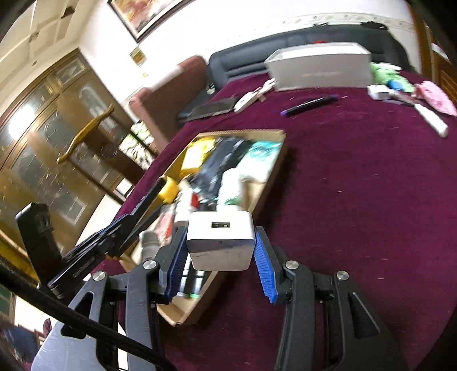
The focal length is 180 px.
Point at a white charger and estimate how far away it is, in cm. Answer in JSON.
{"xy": [221, 239], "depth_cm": 10.3}
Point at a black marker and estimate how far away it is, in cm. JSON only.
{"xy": [307, 106], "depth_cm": 32.2}
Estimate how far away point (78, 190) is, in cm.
224.4
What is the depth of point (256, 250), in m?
0.106
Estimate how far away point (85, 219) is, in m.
2.337
